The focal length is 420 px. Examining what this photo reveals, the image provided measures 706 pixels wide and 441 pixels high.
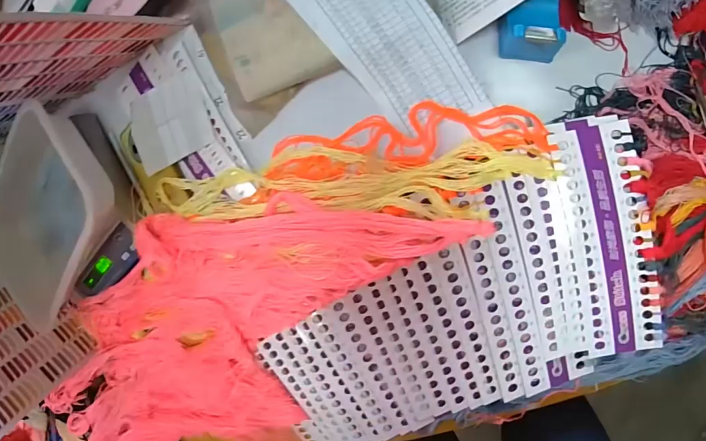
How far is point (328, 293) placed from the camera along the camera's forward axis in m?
0.45

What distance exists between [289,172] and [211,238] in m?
0.12

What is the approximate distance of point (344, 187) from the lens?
0.46m

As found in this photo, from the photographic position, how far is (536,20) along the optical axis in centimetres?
34.0

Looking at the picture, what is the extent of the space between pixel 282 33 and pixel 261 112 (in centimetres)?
9.7

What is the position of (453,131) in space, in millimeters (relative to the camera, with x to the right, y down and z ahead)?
(101, -94, 421)

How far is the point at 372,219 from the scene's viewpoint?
424 millimetres

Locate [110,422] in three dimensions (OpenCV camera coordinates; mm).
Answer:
(-395, 289, 521)

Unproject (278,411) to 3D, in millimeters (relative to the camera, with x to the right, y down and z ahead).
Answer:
(-106, 247, 509)

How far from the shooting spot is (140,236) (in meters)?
0.50

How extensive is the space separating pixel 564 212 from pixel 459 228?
10.8cm

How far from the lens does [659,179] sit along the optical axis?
0.34 m

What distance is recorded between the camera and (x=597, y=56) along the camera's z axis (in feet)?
1.23

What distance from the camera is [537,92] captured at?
1.301 ft

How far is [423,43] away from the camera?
1.289ft

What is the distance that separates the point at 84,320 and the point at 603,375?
0.75m

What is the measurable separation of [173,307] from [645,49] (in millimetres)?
670

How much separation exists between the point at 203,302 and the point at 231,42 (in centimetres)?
31.6
